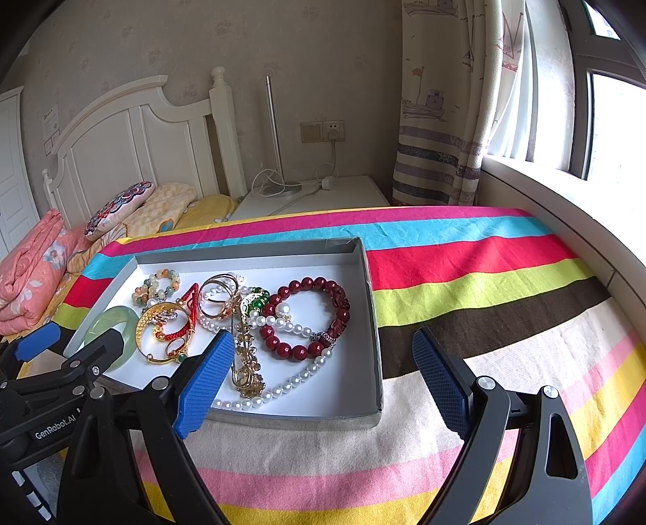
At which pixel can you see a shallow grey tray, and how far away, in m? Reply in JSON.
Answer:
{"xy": [374, 323], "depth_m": 0.154}

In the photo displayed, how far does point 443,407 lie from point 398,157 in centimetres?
77.9

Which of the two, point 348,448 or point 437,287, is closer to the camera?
point 348,448

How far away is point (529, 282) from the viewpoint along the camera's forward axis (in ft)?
0.68

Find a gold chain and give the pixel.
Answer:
[244,364]

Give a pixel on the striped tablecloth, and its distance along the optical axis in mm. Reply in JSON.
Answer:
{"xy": [485, 291], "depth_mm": 206}

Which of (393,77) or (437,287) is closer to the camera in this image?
(437,287)

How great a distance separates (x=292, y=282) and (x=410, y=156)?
2.078 ft

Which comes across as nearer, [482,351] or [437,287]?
[482,351]

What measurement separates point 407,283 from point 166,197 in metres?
0.97

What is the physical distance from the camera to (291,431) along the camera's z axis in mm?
128

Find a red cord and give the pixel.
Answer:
(170, 327)

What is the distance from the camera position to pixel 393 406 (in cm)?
13.5

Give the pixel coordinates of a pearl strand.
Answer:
[291, 382]

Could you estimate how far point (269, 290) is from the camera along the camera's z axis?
9.17 inches

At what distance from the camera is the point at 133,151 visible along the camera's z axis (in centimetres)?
81.8

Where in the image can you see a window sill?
(565, 190)

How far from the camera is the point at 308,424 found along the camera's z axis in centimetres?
11.7

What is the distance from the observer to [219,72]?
2.223ft

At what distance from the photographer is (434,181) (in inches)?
25.99

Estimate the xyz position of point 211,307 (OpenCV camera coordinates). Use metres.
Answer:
(-0.108, 0.038, 0.218)

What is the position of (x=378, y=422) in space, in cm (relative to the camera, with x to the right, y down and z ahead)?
(3.1, 8.8, 11.9)
